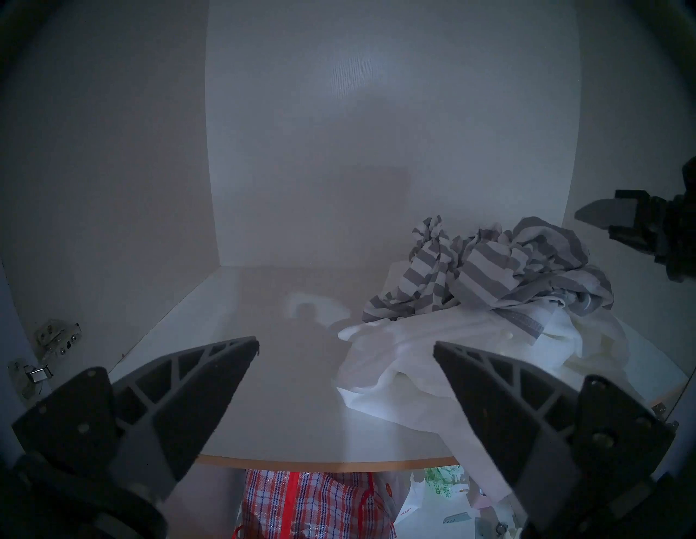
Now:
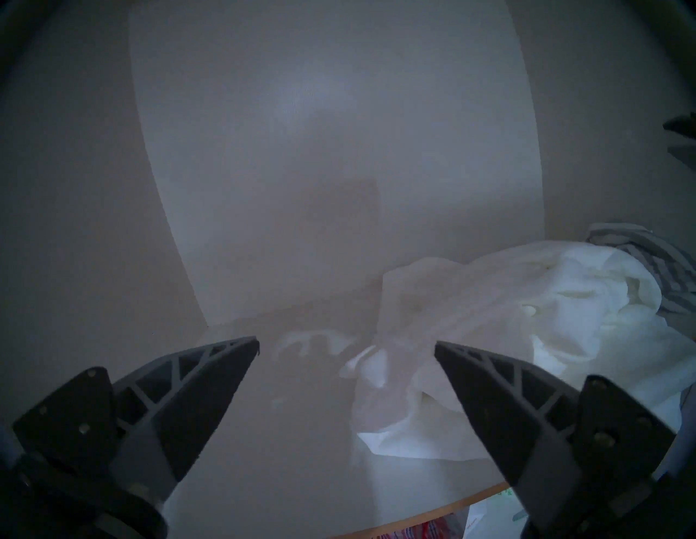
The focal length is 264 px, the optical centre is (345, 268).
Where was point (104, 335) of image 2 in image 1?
[134, 253]
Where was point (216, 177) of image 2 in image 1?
[263, 132]
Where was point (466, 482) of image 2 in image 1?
[416, 448]
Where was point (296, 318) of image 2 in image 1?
[303, 280]
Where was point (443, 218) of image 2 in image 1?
[461, 226]
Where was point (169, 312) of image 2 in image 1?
[192, 245]
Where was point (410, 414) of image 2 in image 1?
[385, 382]
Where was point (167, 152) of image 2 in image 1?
[222, 96]
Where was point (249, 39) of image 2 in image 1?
[326, 9]
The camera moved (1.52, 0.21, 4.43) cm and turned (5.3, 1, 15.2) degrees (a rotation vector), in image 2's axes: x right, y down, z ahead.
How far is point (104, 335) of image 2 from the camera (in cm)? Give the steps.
Same point in image 1: (134, 253)
Lens distortion: too large to triangulate
Estimated depth ≈ 31.3 cm
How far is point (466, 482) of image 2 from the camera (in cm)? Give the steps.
Same point in image 1: (416, 448)
Lens distortion: too large to triangulate
Estimated depth ≈ 18.6 cm
